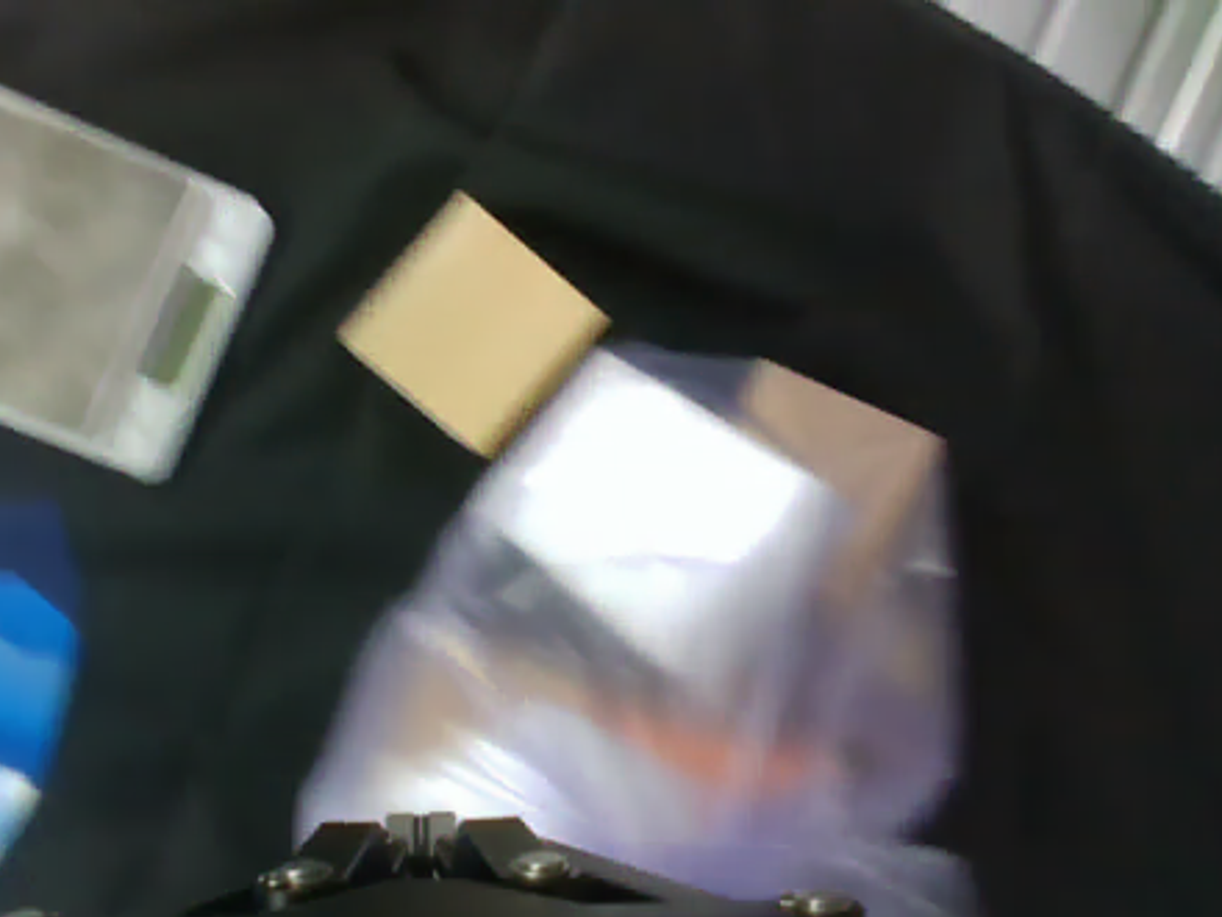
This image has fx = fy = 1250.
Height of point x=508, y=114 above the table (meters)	0.000
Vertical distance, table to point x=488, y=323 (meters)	0.055
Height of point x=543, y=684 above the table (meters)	0.112
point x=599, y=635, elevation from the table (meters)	0.107
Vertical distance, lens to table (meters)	0.455
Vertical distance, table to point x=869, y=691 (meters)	0.110
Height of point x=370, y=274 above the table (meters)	0.000
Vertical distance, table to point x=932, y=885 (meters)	0.163
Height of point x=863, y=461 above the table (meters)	0.080
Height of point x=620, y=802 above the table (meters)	0.140
